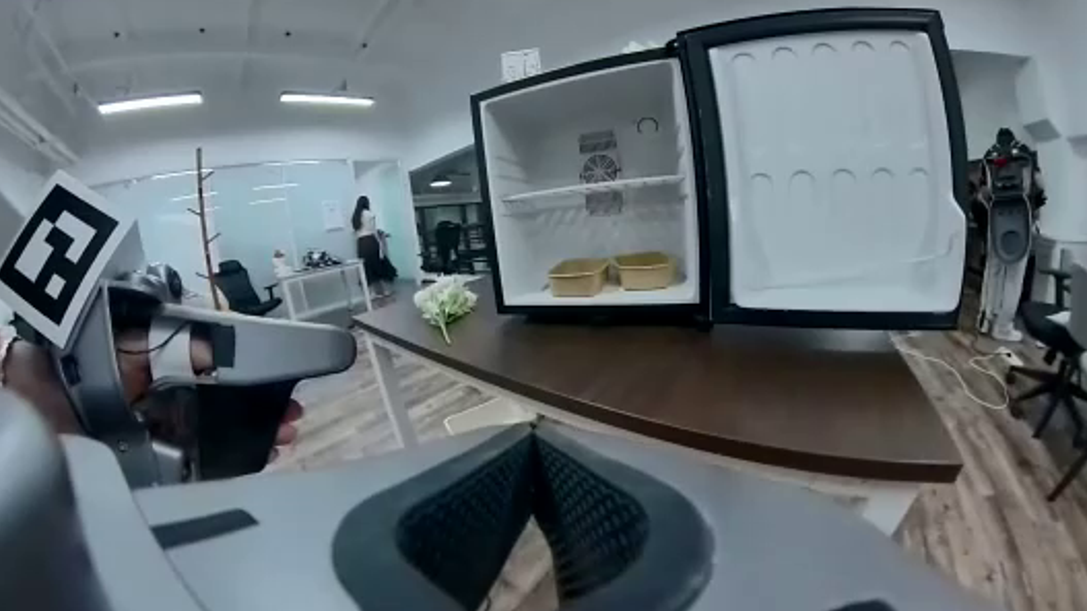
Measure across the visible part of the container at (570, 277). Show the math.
Actual size ≈ 11.3 cm
Opposite edges: (549, 277), (607, 277)
Apparent size = 607 − 549 = 58 px
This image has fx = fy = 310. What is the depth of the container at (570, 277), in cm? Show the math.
Distance from the camera = focal length × actual size ÷ apparent size = 310 × 11.3 ÷ 58 = 60.4 cm
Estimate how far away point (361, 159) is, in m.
4.50
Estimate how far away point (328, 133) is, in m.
4.05
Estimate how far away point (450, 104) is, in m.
3.95
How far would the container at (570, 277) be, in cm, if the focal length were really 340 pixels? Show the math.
Distance from the camera = focal length × actual size ÷ apparent size = 340 × 11.3 ÷ 58 = 66.2 cm
